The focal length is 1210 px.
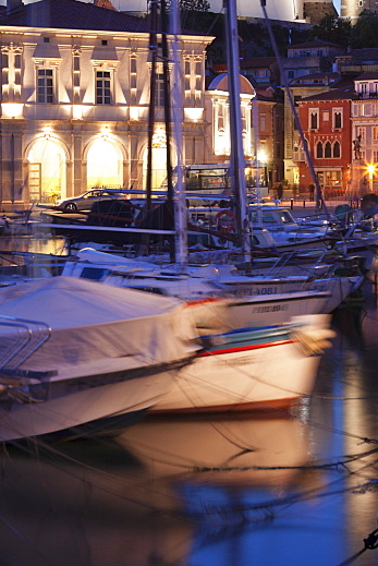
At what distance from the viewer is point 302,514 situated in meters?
14.1

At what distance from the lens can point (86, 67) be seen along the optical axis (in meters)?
74.5

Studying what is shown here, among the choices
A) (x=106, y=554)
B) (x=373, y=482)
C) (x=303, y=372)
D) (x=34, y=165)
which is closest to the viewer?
(x=106, y=554)

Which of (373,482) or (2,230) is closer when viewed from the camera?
(373,482)

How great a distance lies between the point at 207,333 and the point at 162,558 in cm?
632

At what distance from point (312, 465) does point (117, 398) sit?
2.78 m

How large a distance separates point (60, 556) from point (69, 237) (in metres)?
27.0

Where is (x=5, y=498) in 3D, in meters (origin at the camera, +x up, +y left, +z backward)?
(-2.59, 2.20, -14.92)

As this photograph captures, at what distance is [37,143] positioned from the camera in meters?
73.0

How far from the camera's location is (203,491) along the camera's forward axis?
600 inches

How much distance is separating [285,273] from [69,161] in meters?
47.8

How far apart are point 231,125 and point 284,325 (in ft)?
32.3

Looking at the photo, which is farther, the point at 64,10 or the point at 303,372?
the point at 64,10

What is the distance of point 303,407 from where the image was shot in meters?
20.0

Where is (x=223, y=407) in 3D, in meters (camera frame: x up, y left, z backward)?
(-1.88, -0.54, -18.57)

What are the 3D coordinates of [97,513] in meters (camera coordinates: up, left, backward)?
(-2.69, 1.07, -14.49)

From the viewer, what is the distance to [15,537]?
45.0 ft

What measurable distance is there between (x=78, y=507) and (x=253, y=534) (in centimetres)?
235

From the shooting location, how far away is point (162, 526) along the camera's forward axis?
13818 millimetres

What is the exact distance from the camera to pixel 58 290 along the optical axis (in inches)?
640

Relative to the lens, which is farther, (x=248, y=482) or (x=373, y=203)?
(x=373, y=203)

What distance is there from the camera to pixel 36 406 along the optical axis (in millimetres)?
15425

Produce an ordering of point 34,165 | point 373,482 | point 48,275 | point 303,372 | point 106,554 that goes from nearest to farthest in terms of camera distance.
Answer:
point 106,554, point 373,482, point 303,372, point 48,275, point 34,165
